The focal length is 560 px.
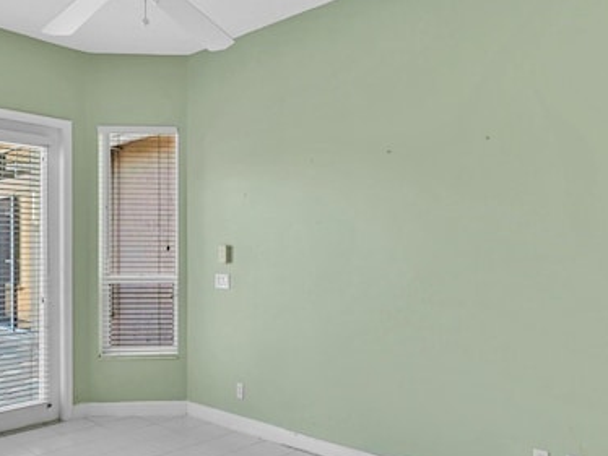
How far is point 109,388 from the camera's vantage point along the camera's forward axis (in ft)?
14.6

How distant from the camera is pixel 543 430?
269cm

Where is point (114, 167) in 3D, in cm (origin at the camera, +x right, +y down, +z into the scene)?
(-154, -48, 458)

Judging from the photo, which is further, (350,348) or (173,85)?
(173,85)

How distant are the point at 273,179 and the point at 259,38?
1.03 meters

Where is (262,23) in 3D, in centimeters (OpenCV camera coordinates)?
(-29, -142, 399)

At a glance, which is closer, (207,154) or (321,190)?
(321,190)

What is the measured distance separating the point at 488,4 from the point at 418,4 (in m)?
0.43

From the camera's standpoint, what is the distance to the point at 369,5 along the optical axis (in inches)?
137

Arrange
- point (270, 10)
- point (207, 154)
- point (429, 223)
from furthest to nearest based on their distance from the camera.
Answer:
point (207, 154)
point (270, 10)
point (429, 223)

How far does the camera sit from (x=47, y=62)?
432 centimetres

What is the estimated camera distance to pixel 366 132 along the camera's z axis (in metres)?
3.46

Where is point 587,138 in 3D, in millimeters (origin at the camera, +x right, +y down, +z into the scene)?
(1319, -411, 2626)

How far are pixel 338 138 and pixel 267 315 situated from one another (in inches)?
52.9

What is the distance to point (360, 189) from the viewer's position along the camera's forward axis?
11.4 ft

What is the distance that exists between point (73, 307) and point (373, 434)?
2555 mm

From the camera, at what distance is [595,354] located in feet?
8.40

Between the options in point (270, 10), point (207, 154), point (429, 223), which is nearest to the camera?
point (429, 223)

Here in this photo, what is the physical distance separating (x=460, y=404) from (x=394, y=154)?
147 centimetres

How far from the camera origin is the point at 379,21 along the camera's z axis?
342cm

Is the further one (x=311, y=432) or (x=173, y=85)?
(x=173, y=85)

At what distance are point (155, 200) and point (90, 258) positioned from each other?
2.29 feet

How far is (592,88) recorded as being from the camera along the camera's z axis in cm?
263
